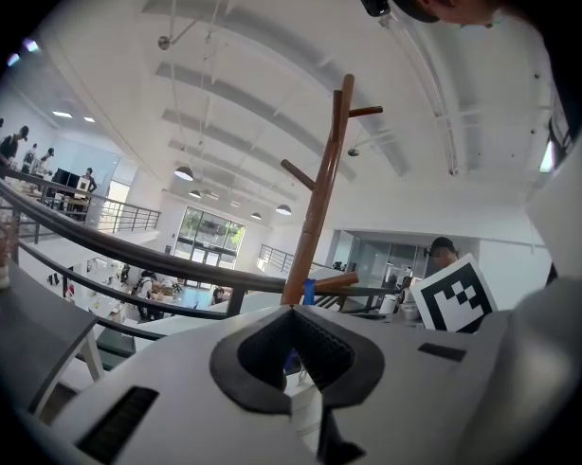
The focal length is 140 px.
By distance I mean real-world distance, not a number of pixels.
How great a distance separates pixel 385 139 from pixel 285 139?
2.334m

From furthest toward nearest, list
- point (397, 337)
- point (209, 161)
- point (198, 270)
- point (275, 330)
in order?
point (209, 161)
point (198, 270)
point (275, 330)
point (397, 337)

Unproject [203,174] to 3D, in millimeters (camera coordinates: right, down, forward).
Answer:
(-3651, -2420, 5215)

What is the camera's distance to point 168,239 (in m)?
5.170

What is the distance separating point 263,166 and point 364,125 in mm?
3374

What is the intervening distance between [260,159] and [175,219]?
4597 mm

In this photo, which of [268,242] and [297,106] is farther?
[268,242]

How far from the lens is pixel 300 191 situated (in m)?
5.566

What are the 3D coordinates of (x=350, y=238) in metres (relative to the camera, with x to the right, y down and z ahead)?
(2.062, 0.195, 4.747)

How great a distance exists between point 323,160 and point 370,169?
12.888 feet

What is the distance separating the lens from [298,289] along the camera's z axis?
0.211m

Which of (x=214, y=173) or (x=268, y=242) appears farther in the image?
(x=268, y=242)

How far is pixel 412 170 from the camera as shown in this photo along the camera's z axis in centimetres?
258.8

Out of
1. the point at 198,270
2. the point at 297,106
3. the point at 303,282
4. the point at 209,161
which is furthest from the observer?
the point at 209,161

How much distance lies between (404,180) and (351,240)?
251.2 centimetres

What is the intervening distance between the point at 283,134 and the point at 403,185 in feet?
10.551

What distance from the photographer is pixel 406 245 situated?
3.877 meters

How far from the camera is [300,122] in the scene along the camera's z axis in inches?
106.73

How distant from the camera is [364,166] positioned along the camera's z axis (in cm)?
324.4

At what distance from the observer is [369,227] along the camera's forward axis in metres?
3.383

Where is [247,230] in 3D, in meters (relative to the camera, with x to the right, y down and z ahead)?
(-2.025, -0.093, 6.555)

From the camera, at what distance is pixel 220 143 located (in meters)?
3.666
